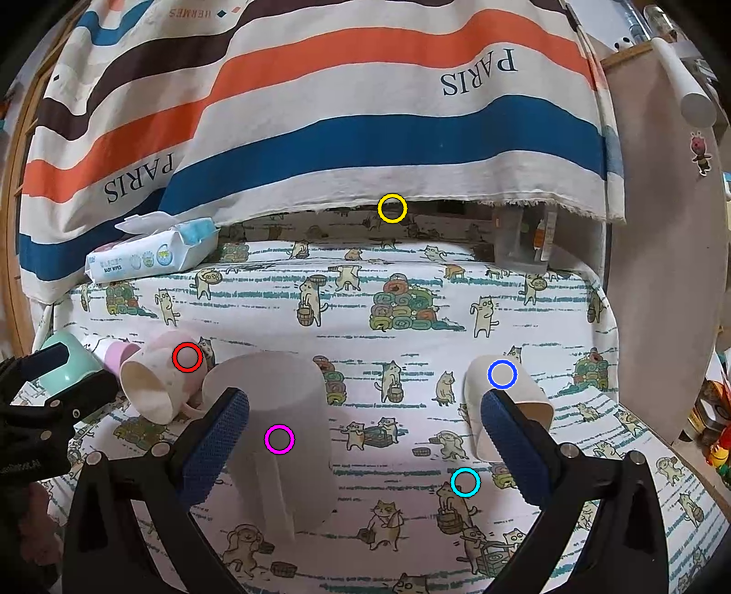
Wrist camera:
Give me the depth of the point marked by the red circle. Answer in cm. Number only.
26.6

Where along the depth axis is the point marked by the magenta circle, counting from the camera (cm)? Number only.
12.7

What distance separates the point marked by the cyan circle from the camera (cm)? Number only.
19.0

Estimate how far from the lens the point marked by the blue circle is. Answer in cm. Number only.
24.1

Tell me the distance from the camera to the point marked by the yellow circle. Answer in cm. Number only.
42.9

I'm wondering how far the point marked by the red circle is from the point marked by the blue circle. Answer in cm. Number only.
33.3

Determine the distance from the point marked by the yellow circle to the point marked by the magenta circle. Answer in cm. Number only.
38.8

